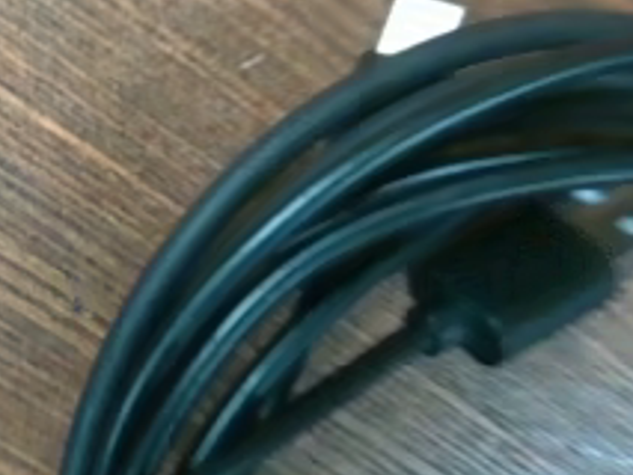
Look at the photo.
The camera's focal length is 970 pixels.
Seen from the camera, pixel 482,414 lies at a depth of 121 millimetres.
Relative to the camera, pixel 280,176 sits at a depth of 103 millimetres.
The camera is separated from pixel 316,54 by 111 millimetres.
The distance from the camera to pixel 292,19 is 110 millimetres.
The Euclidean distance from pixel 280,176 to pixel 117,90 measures 20 millimetres.
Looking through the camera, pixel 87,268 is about 104 millimetres away.
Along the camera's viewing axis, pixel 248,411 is 98 millimetres out.
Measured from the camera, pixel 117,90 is 104 millimetres away.
